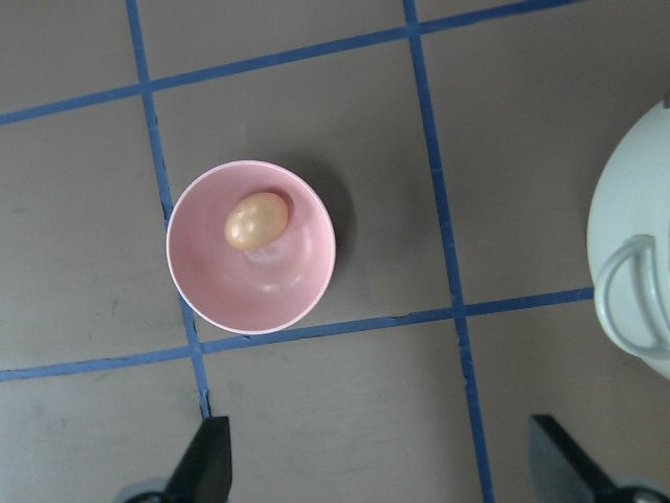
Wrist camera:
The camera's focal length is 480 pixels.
> If we only count the gripper's forward direction, how far is the tan-orange oval egg from the fingertips in millimeters? A rough figure will do.
Roughly 242mm
> Does pointing the jaws straight at the tan-orange oval egg require an upward or a downward shift in the gripper camera image?
Up
> How far past the fingertips, in the pointing direction, is the pink bowl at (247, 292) in millimeters? A rough figure will do.
Roughly 258mm
> Is the pink bowl to the gripper's left or to its right?
Left
> Tell me whether the tan-orange oval egg is left or right of the end effector.
Left
